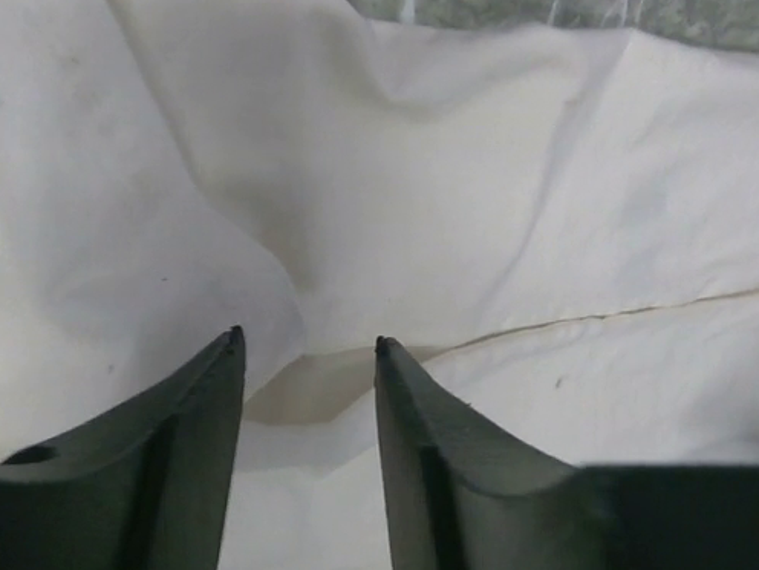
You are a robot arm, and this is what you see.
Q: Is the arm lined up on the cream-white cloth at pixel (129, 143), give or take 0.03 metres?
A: No
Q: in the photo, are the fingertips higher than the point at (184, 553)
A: Yes
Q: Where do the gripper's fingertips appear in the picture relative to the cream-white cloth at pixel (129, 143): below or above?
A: Below
